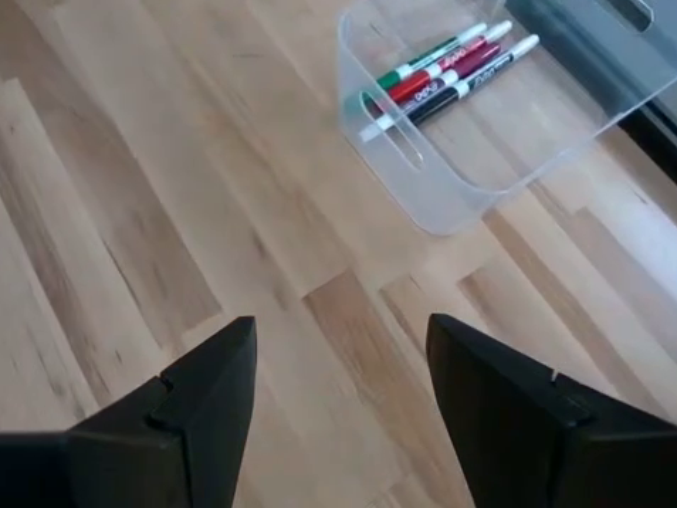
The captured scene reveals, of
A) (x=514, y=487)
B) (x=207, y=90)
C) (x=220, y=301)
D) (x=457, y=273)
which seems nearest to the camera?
(x=514, y=487)

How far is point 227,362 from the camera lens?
0.08m

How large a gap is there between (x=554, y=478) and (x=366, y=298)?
23.0cm

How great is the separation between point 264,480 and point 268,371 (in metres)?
0.06

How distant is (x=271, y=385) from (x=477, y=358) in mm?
206

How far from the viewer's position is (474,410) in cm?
8.4

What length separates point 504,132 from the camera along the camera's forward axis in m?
0.35

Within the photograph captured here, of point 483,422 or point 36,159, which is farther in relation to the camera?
point 36,159

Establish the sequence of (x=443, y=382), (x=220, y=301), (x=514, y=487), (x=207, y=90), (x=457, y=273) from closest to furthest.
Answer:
(x=514, y=487), (x=443, y=382), (x=220, y=301), (x=457, y=273), (x=207, y=90)

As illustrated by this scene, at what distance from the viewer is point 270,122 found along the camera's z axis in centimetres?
32.8

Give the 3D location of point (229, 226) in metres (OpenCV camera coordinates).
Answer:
(-0.072, -0.018, 0.298)

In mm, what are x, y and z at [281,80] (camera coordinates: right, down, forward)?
(-43, -130, 341)

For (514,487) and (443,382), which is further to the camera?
(443,382)

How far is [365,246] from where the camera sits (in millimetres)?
305

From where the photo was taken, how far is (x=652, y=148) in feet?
1.15

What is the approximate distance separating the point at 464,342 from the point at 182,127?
0.29 m

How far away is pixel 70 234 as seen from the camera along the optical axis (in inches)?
11.16

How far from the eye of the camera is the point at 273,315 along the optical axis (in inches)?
11.12

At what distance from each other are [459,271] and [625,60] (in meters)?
0.19

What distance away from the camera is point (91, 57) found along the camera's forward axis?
329 mm

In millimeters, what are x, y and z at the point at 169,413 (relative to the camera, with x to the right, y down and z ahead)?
(-23, 22, 61)

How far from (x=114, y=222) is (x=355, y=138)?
0.564 ft

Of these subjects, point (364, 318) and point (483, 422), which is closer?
point (483, 422)
